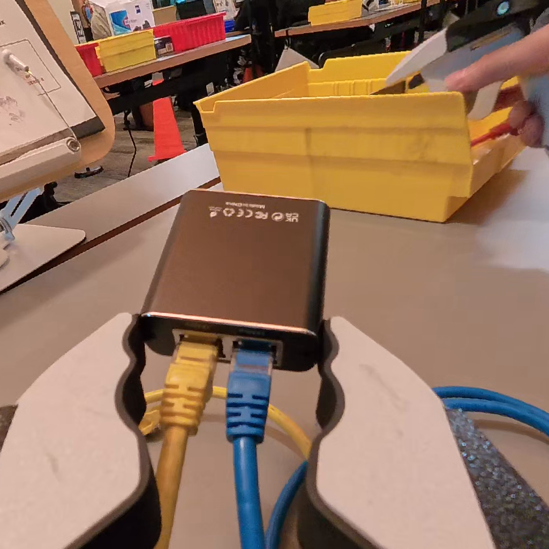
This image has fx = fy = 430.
Input: Say the depth of the surface at (320, 9).
a: 3220 millimetres b: 4754 millimetres c: 2181 millimetres d: 7019 millimetres
Output: a
Input: what depth is the surface at (55, 309) at
a: 538 millimetres b: 359 millimetres
Output: b
Input: Tell me the distance from the camera to the surface at (285, 399).
a: 237 millimetres b: 122 millimetres c: 63 millimetres
Output: a
Input: Please tell me the depth of the surface at (54, 121) as seen from the camera.
a: 893 millimetres b: 1948 millimetres c: 409 millimetres d: 4251 millimetres
Output: c
Input: Say the depth of the surface at (183, 290).
a: 990 millimetres b: 495 millimetres c: 123 millimetres d: 247 millimetres
Output: c
Input: Please report the distance between the lens and the surface at (240, 266).
a: 63 millimetres b: 131 millimetres c: 30 millimetres
Output: b
Input: What's the camera depth reading for the surface at (512, 260)?
a: 342 millimetres b: 637 millimetres
Output: a
Input: Estimate the distance that separates the surface at (285, 399) and the surface at (183, 290).
a: 290 millimetres b: 29 millimetres c: 135 millimetres d: 63 millimetres
Output: c
